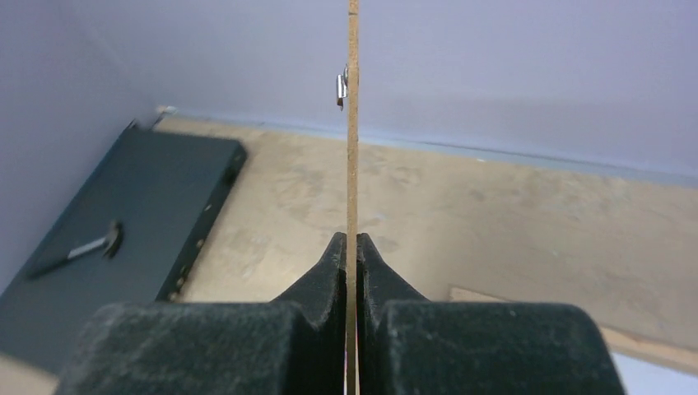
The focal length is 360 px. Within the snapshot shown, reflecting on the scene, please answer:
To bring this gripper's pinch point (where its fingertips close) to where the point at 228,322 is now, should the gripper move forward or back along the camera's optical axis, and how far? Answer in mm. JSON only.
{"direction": "back", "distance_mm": 117}

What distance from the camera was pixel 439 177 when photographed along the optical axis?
0.591m

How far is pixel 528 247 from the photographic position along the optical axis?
50.4cm

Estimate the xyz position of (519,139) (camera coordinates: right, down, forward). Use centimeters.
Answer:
(26.1, -10.2, 56.7)

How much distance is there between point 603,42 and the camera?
405 mm

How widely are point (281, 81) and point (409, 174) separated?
27.9 centimetres

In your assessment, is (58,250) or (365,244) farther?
(58,250)

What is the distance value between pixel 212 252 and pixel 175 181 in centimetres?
15.1

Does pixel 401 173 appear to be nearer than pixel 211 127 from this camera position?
Yes

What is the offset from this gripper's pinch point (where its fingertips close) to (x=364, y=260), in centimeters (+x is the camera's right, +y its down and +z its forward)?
(0.4, 0.2, -4.2)

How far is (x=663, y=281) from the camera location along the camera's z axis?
44.9 centimetres

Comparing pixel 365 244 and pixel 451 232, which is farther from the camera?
pixel 451 232

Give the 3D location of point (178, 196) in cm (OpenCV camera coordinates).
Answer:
(-30.9, -1.3, 61.9)

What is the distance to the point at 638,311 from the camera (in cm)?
43.8

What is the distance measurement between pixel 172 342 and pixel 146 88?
92.3 cm

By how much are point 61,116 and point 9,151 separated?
4.04 inches

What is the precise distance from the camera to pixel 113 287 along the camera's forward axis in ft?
1.802

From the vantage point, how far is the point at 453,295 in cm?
48.9

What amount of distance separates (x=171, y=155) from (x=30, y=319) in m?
0.338

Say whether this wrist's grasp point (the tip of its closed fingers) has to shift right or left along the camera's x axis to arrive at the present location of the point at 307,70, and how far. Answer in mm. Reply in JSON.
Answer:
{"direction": "left", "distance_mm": 79}

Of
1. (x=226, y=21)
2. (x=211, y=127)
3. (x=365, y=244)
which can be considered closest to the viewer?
(x=365, y=244)

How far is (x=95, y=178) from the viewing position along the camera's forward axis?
0.684 metres

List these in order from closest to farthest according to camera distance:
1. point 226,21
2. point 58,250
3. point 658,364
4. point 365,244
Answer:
point 365,244 → point 658,364 → point 226,21 → point 58,250

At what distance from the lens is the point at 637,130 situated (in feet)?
1.594

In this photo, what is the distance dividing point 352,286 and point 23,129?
30.57 inches

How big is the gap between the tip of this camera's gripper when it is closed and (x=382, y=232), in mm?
413

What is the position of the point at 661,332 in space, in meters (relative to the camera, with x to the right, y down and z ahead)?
(0.365, 0.154, 0.422)
